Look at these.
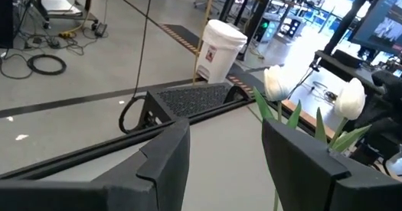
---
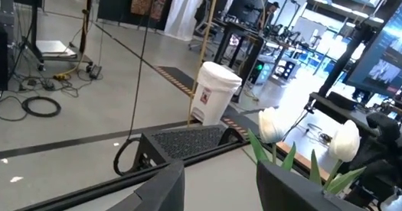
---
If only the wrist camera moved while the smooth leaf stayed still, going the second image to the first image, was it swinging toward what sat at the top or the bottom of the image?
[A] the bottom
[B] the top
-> [A]
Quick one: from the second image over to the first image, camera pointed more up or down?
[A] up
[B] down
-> [B]
